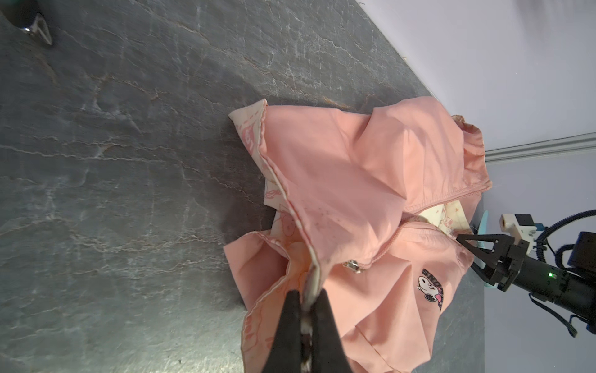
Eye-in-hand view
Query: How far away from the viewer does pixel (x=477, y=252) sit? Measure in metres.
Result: 0.379 m.
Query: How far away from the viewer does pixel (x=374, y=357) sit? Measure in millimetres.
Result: 221 mm.
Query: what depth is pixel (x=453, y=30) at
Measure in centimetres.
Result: 39.9 cm.
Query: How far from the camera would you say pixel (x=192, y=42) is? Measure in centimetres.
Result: 19.2 cm.
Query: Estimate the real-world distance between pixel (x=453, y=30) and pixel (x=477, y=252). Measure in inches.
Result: 15.4 in.
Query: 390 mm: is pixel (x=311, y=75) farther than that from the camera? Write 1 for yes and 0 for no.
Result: 0
